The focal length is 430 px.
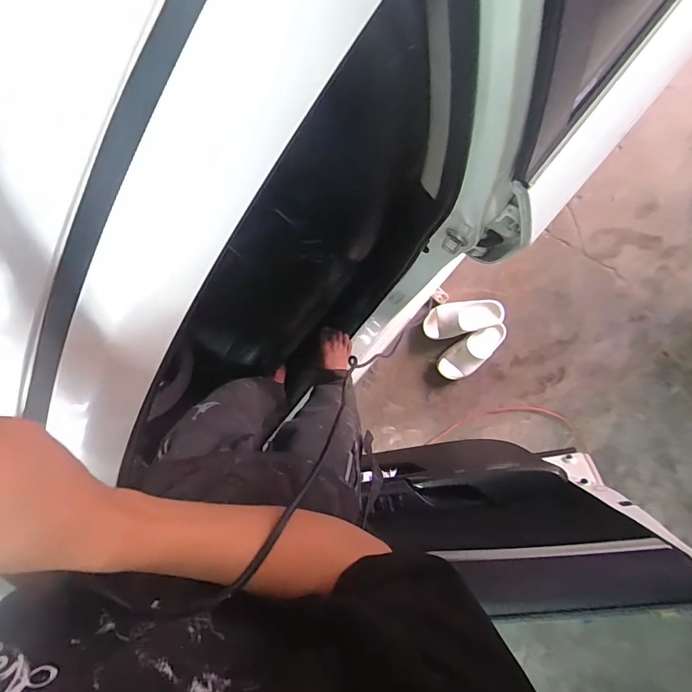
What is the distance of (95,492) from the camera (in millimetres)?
277

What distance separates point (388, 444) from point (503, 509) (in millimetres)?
441

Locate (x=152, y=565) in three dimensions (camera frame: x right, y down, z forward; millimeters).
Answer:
(-126, 144, 281)

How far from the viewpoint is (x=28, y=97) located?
302 mm

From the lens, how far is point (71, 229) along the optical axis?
299mm

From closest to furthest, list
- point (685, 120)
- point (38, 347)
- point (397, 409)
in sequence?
point (38, 347) → point (685, 120) → point (397, 409)

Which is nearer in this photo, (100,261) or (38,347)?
(100,261)

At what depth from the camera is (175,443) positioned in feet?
2.169

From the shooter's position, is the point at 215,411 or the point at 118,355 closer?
the point at 118,355

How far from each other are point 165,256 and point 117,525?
18.5 centimetres

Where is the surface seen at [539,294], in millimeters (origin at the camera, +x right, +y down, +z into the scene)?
(660, -174, 1444)

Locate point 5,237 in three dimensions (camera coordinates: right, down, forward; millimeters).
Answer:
(-236, -75, 300)

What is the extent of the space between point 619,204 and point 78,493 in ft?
4.322

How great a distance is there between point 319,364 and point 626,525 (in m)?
0.828

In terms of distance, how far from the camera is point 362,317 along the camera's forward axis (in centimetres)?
122.4

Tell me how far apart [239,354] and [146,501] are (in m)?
0.837

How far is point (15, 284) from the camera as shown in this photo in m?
0.314

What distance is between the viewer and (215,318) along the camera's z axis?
116.9 cm

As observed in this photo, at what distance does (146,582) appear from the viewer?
0.340 meters

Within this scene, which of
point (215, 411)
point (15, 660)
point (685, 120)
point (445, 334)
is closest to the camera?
point (15, 660)

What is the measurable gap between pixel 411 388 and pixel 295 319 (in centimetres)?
57.3

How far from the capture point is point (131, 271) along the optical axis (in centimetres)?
30.9

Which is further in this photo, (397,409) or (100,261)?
(397,409)
